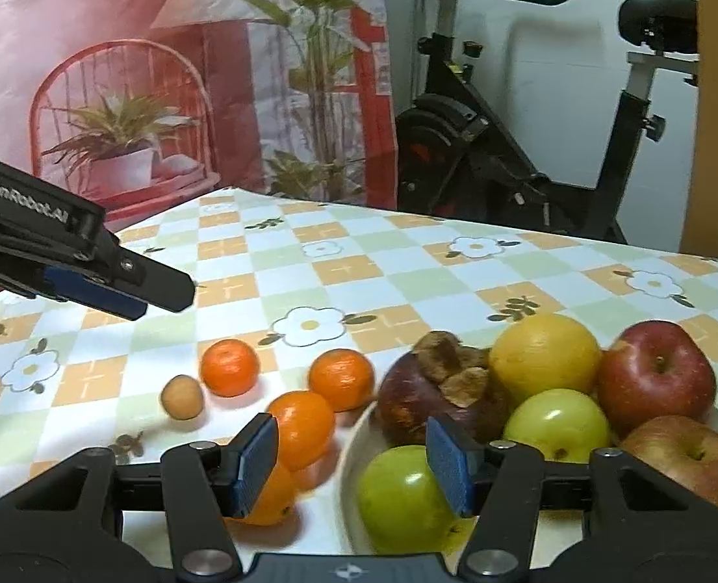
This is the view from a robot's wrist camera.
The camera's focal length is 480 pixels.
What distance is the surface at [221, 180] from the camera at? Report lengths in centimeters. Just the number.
104.6
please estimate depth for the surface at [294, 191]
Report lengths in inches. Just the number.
45.6
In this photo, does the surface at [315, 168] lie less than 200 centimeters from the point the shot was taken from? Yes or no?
Yes
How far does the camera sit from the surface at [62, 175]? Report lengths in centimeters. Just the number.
83.5
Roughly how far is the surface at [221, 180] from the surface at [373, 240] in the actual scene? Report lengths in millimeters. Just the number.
672
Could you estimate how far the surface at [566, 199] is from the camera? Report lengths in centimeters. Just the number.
102.2
